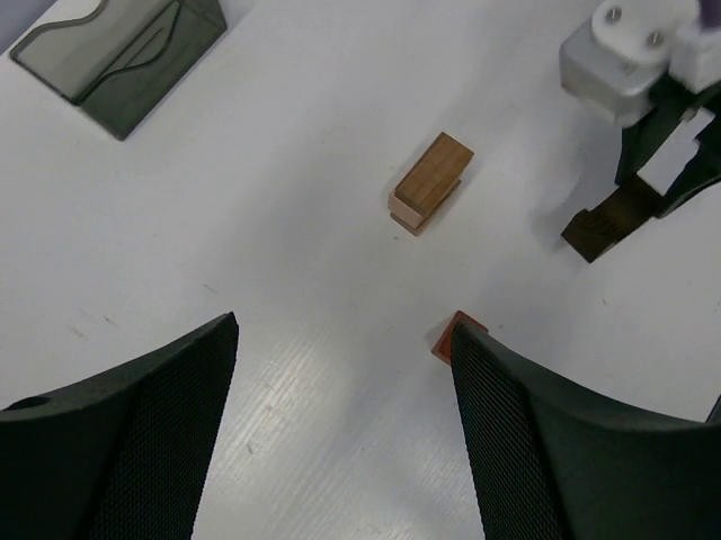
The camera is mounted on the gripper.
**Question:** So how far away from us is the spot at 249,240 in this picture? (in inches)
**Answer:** approximately 14.9 in

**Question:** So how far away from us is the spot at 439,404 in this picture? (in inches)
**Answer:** approximately 13.6 in

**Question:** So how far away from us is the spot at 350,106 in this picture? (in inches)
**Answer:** approximately 15.9 in

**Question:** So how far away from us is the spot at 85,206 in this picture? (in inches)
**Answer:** approximately 15.3 in

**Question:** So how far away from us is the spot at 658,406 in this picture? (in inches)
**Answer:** approximately 13.4 in

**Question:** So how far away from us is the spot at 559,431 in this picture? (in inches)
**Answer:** approximately 2.7 in

